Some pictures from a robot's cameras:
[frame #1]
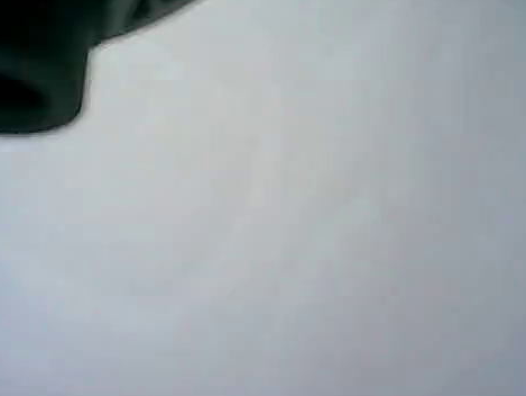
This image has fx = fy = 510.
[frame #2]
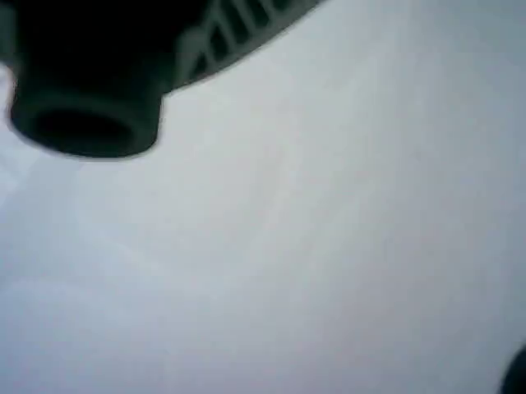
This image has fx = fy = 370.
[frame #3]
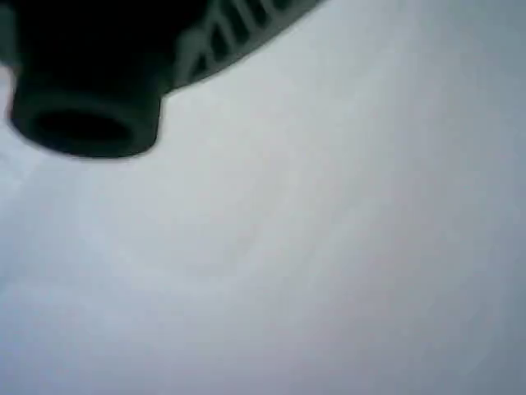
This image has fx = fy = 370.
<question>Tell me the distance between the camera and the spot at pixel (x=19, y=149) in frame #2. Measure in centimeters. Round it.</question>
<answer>It's 24 cm away.</answer>
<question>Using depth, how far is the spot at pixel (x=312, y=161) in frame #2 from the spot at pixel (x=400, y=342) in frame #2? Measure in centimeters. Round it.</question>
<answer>Roughly 15 cm.</answer>
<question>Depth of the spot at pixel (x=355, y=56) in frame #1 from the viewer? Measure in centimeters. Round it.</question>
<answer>That's 25 cm.</answer>
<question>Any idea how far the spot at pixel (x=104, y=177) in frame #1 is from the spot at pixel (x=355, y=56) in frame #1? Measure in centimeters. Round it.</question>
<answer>Around 14 cm.</answer>
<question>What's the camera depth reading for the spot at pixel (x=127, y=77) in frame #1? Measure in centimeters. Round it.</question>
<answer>24 cm, roughly.</answer>
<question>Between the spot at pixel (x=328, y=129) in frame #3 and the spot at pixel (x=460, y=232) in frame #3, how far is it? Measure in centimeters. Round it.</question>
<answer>Estimated: 12 cm.</answer>
